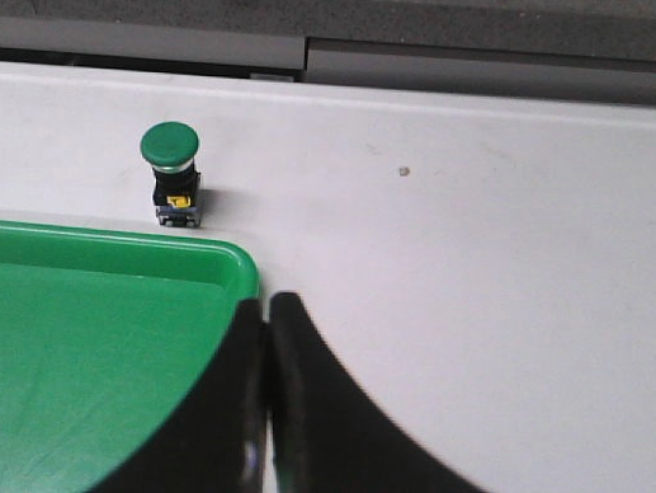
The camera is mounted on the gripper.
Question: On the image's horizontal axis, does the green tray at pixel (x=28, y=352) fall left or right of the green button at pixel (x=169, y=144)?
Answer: left

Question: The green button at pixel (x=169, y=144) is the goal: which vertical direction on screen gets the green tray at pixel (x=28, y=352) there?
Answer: up

